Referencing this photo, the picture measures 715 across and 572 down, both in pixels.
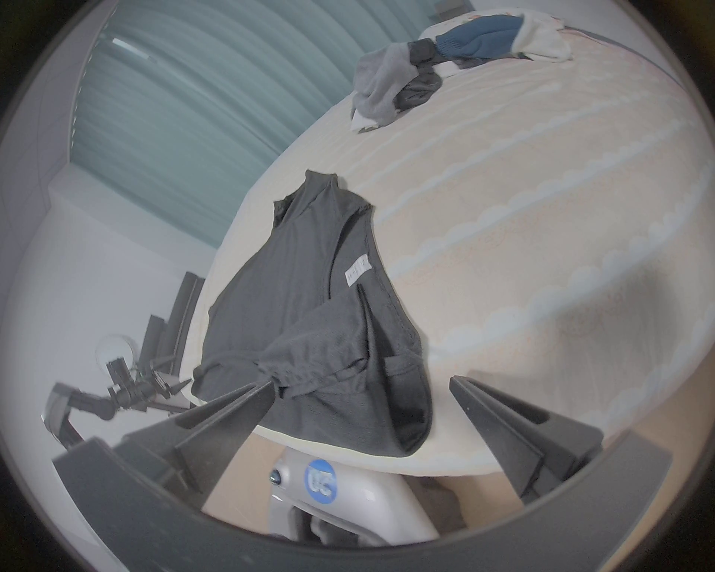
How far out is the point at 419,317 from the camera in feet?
0.446

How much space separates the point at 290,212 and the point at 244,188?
179.5cm

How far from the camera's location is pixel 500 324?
0.324 feet

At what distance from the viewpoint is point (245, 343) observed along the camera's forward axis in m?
0.291

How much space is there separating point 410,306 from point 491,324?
5.9 cm

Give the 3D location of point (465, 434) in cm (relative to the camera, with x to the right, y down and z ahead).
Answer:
(6.5, 8.8, 8.8)

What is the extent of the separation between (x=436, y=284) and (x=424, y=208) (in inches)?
3.23

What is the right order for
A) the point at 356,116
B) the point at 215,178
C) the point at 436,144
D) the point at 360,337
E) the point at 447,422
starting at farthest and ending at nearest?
the point at 215,178
the point at 356,116
the point at 436,144
the point at 360,337
the point at 447,422

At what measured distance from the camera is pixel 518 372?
0.083 m

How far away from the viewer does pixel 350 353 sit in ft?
0.472

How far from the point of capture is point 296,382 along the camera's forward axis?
0.545ft

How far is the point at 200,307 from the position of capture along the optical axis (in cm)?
72.0

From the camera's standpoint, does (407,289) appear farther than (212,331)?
No

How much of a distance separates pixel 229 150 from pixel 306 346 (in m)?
1.979

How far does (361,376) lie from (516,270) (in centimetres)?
13.0

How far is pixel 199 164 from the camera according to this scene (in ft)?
4.302

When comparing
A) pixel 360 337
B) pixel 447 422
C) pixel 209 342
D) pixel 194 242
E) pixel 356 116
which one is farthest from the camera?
pixel 194 242

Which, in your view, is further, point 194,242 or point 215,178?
point 194,242

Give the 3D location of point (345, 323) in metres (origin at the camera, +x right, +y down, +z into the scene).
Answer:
(-0.010, 0.032, 0.163)

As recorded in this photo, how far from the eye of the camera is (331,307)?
0.591 ft

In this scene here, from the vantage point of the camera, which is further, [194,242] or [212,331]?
[194,242]

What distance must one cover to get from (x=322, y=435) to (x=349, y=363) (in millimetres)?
65

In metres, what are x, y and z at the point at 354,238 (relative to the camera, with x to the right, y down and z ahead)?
(-0.003, -0.055, 0.215)
